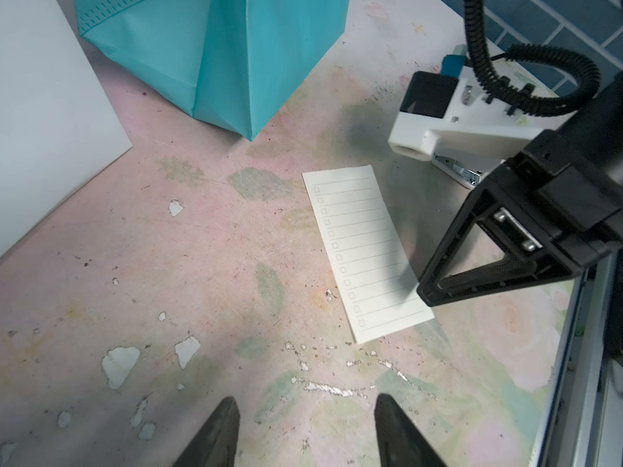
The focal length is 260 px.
At what distance from the camera does the spot at pixel x=226, y=423 appear? Answer in a sentence.
Along the camera's viewing axis, the spot at pixel x=226, y=423 is 76 mm out.
The spot at pixel x=579, y=186 closer than 88 mm to the lens?
No
camera to the spot at pixel x=117, y=269 distance pls
Answer in a sentence.
Seen from the camera, the spot at pixel x=117, y=269 lies at a depth of 160 mm.
What is the depth value of the spot at pixel x=44, y=257? Answer in a sentence.
Looking through the camera, the spot at pixel x=44, y=257 is about 152 mm away.
What's the z-distance of the spot at pixel x=508, y=167 from the camera? Answer in a sentence.
From where the picture was taken, the spot at pixel x=508, y=167 is about 149 mm away.
How far from the spot at pixel x=226, y=423 is the spot at pixel x=136, y=102? Answer in a sentence.
Going straight from the spot at pixel x=136, y=102 to the spot at pixel x=226, y=423 covers 235 mm.
Tell me the distance between the camera and the spot at pixel x=136, y=102. Answer in a sentence.
The spot at pixel x=136, y=102 appears at a camera distance of 214 mm.
